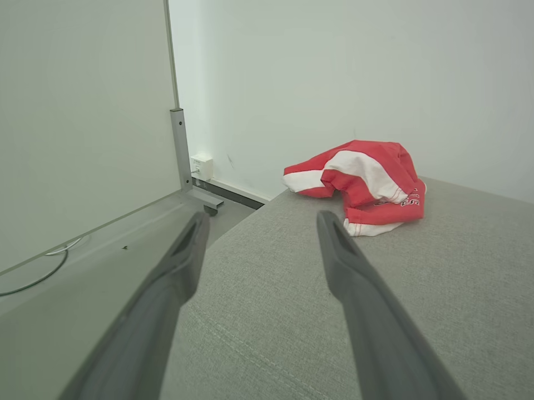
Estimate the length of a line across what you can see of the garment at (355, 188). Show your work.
Real span ≈ 14.0 cm
Edges: (338, 146), (375, 235)
Span in pixels = √((375 - 338)² + (235 - 146)²) = 96 px
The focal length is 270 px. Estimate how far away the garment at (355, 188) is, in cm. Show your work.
Depth = focal length · real span / span in pixels = 270 · 14.0 / 96 = 39.4 cm
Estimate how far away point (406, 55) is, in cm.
60.5
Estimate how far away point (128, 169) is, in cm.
84.6
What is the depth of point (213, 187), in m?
1.10
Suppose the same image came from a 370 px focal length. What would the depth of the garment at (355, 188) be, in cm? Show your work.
Depth = focal length · real span / span in pixels = 370 · 14.0 / 96 = 54.0 cm
